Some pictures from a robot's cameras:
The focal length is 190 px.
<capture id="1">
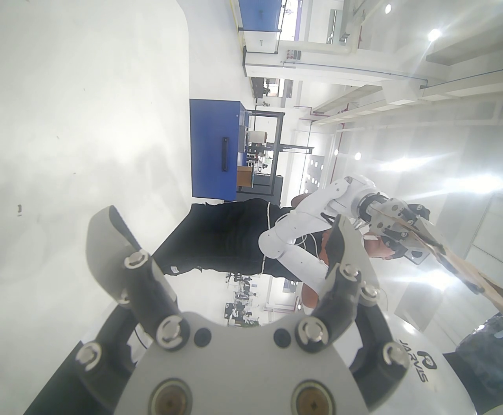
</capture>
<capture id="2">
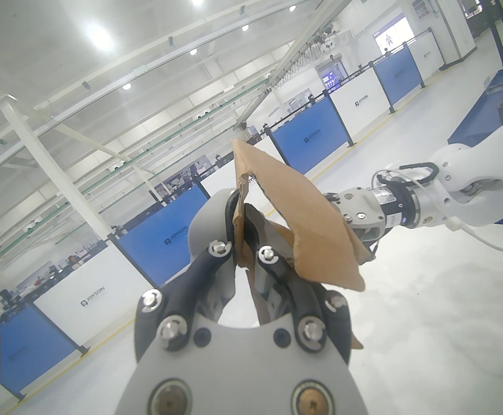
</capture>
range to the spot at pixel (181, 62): 443.0 centimetres
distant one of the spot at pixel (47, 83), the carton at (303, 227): The spot at pixel (47, 83)
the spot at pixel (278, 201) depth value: 9.4 centimetres
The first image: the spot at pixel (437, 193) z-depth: 398.6 centimetres
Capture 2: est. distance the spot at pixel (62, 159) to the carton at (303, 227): 622.9 centimetres
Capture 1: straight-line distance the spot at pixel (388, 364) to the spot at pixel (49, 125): 33.0 centimetres
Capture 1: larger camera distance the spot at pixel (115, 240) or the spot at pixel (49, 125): The spot at pixel (49, 125)
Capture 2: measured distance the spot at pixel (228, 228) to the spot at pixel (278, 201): 3.2 centimetres
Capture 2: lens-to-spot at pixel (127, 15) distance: 289.8 centimetres
